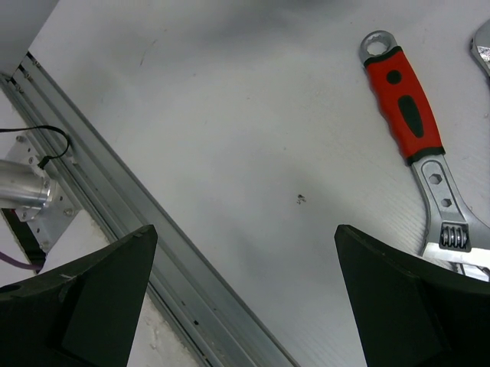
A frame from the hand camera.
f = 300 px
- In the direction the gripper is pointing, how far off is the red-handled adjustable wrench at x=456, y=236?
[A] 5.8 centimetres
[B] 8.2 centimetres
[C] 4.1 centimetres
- [C] 4.1 centimetres
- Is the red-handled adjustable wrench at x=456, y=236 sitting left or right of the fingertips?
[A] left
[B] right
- [B] right
